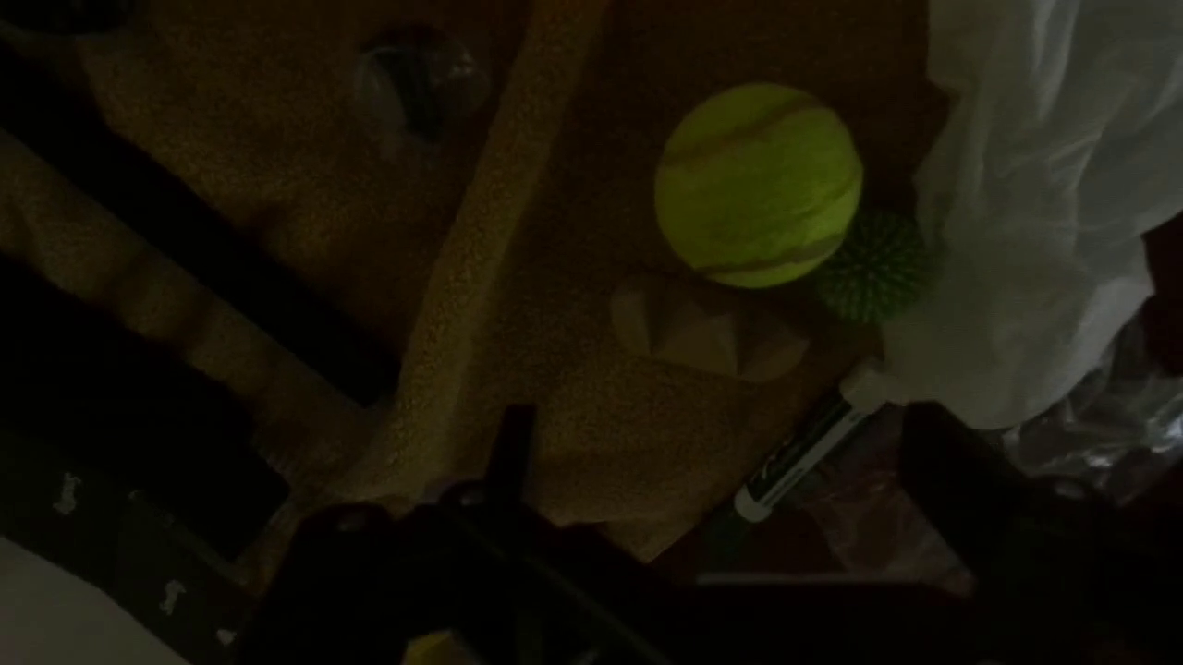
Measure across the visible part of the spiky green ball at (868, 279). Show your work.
Physical span ≈ 3.9 cm
Endpoints: (841, 317), (913, 220)
Span in the image = sqrt((913 - 841)^2 + (317 - 220)^2) = 121 px
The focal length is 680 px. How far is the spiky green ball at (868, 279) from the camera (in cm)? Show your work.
Distance = focal length * physical span / span in the image = 680 * 3.9 / 121 = 21.9 cm
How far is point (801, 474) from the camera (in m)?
0.283
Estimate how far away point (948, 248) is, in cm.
21.2
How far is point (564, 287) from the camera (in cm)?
27.0
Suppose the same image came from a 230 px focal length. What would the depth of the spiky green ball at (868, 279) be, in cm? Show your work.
Distance = focal length * physical span / span in the image = 230 * 3.9 / 121 = 7.4 cm
